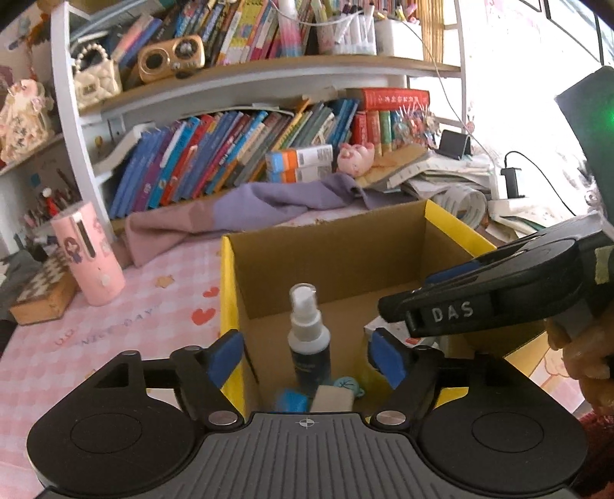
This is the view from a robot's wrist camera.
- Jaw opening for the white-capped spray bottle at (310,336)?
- 3.2 centimeters
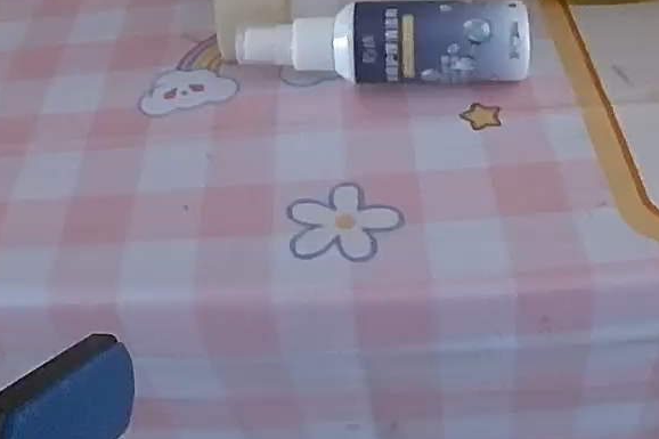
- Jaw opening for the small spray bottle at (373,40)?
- 3.4 centimeters
